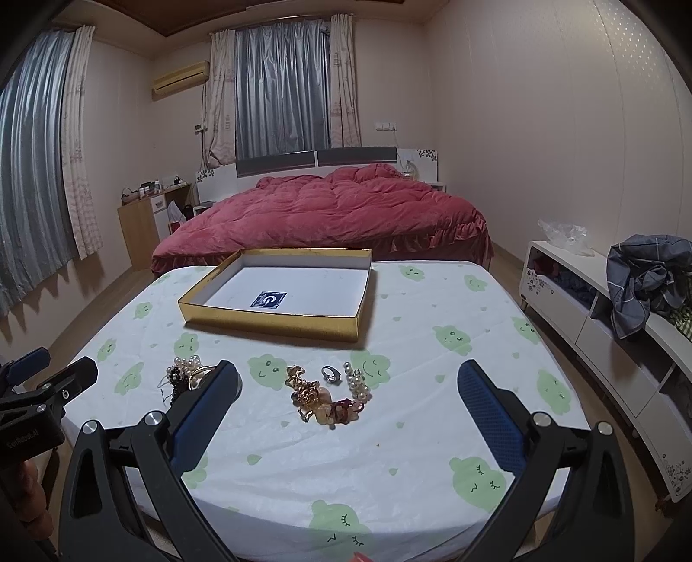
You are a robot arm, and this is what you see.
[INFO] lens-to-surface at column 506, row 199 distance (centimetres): 179.6
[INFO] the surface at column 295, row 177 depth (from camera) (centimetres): 271.8
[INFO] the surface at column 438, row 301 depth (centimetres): 43.6
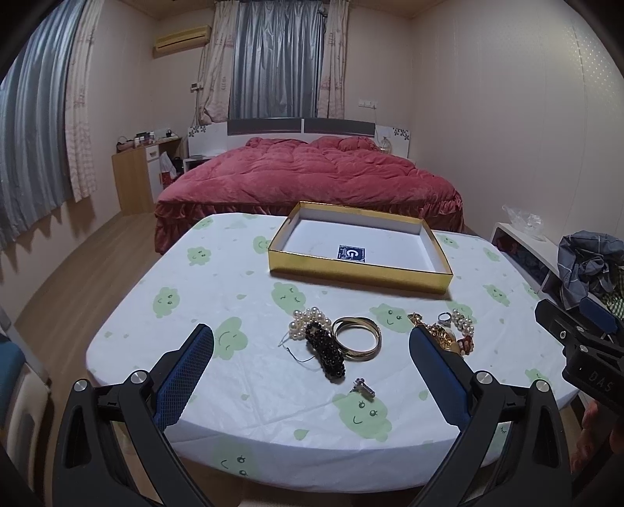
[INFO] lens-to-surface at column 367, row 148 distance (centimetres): 240.0
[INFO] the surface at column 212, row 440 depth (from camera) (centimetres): 16.3
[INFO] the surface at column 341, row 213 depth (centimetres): 57.0
